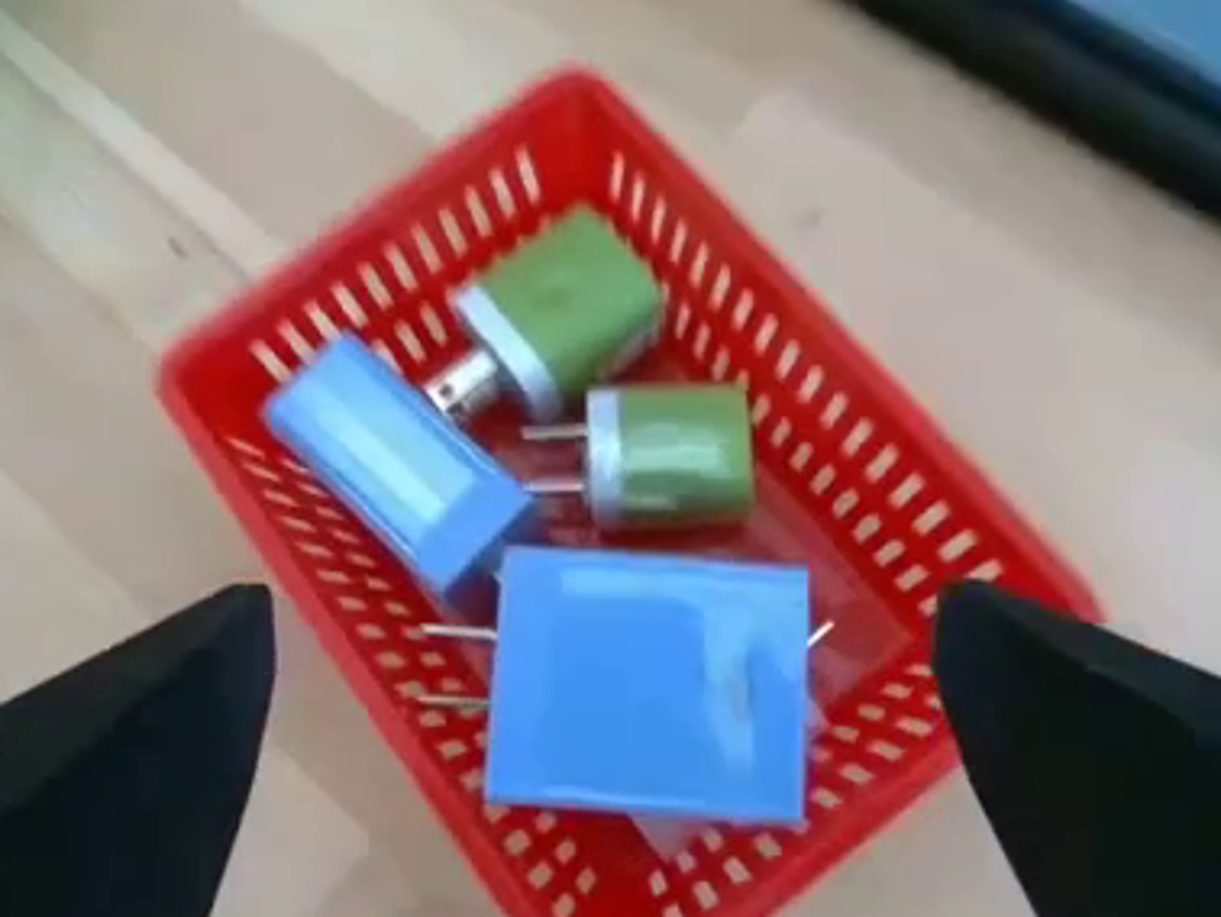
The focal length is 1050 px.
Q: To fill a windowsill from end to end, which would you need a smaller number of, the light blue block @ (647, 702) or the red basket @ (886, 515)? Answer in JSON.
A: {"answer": "the red basket"}
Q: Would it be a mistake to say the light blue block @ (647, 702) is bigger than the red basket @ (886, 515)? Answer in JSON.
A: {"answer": "yes"}
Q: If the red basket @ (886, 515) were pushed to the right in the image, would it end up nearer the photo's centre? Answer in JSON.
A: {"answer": "no"}
